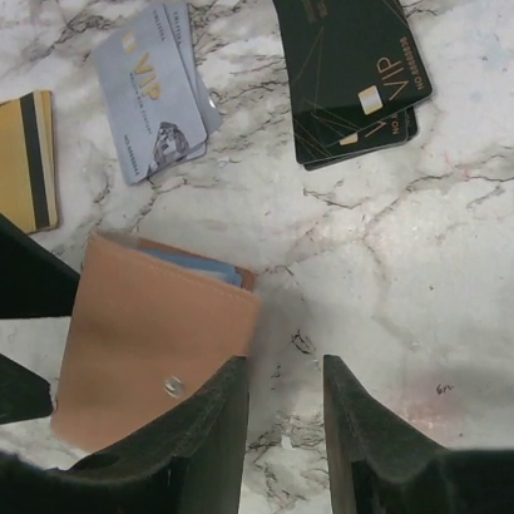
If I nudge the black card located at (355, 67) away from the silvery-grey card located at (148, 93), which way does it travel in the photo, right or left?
Right.
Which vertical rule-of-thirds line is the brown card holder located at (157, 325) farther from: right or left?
Right.
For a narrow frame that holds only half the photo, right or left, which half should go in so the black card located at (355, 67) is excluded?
Left.
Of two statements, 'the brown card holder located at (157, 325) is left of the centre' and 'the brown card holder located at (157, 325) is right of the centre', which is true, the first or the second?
The first.
